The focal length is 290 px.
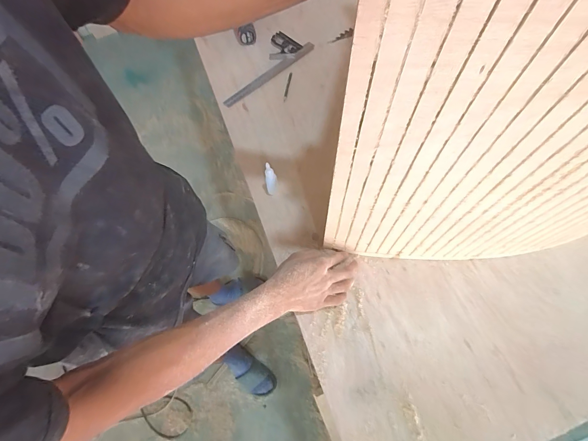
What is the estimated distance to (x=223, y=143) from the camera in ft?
5.50

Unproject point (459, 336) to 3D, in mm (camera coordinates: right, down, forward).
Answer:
(271, 189, 479)

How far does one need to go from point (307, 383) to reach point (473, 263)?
0.91 m

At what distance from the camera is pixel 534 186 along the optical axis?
1.017 ft

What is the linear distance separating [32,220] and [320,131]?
0.57m

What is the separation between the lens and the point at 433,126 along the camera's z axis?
245 millimetres

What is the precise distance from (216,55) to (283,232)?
1.846 feet

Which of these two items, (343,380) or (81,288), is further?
(343,380)

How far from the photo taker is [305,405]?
1140 millimetres

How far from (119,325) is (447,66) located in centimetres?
47.1

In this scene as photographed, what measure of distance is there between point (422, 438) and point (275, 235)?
394 millimetres

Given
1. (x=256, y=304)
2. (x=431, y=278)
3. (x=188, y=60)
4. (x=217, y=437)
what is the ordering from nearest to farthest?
(x=256, y=304)
(x=431, y=278)
(x=217, y=437)
(x=188, y=60)

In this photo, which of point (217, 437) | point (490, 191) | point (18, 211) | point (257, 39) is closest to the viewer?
point (18, 211)

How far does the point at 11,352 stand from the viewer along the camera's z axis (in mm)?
220

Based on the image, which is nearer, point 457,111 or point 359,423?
point 457,111

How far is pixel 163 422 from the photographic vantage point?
3.682ft

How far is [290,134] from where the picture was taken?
0.69 m

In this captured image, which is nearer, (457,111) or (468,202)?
(457,111)

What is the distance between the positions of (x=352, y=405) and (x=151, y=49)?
2194 mm

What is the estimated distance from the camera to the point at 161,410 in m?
1.14

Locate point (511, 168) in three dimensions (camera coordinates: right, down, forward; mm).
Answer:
(210, -51, 283)

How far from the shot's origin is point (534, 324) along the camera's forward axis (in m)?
0.48

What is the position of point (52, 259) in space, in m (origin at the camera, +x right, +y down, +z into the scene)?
(-0.217, 0.035, 0.263)
